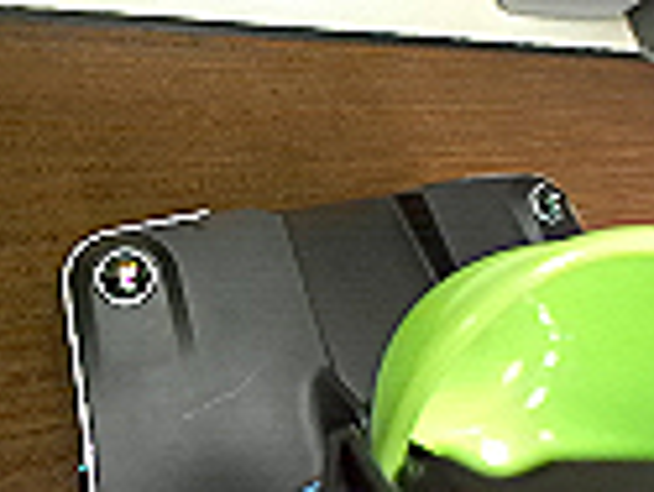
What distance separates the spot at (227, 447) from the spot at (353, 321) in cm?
19.6 centimetres.
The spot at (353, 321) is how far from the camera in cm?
54.2 centimetres.
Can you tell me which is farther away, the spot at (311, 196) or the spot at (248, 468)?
The spot at (311, 196).
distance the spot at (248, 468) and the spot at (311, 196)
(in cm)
36.3 centimetres.
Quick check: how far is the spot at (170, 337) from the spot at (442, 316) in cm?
34.7 centimetres.
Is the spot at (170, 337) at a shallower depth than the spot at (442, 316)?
Nope.
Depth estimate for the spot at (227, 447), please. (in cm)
41.5 centimetres.
